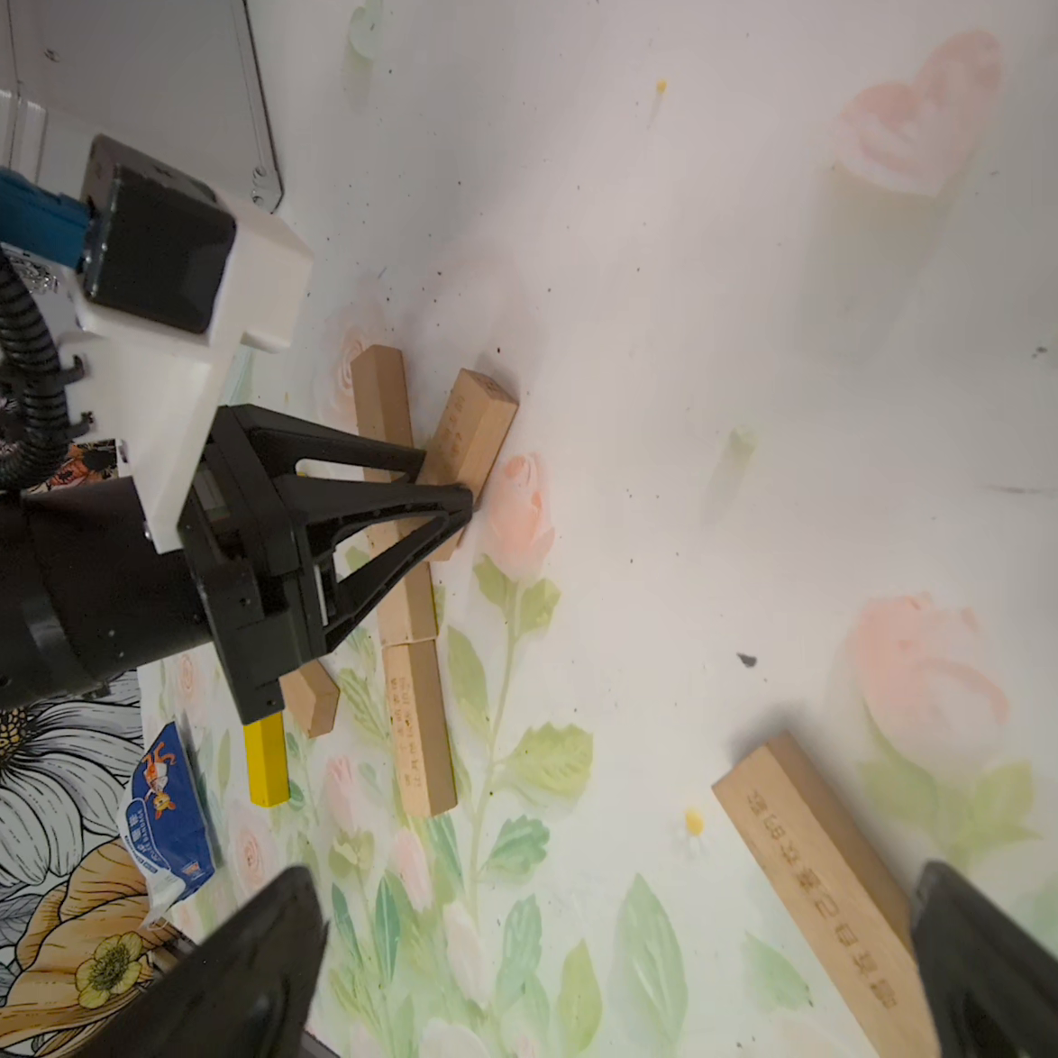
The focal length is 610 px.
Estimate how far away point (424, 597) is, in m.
0.289
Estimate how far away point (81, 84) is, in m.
0.316
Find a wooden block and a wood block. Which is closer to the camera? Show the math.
Wooden block: at (836, 887), depth ≈ 15.9 cm
Wood block: at (307, 688), depth ≈ 35.8 cm
Comparison: 15.9 < 35.8
Closer: wooden block
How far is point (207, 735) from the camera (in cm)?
52.4
